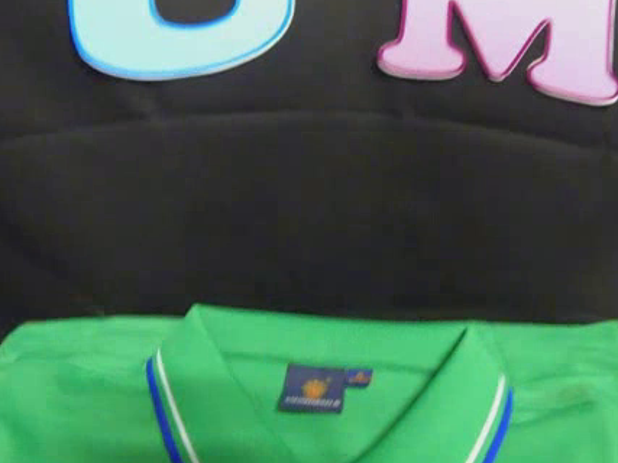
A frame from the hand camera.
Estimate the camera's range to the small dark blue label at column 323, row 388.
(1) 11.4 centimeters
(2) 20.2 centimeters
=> (2)
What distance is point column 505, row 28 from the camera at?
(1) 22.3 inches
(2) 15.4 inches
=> (1)
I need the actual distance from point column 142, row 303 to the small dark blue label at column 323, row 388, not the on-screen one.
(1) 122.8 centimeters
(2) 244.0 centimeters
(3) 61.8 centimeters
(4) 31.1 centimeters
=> (3)
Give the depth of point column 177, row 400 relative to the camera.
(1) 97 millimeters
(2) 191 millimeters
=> (2)
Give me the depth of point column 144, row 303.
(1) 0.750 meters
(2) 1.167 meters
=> (1)
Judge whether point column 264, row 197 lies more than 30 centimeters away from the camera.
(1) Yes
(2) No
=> (1)
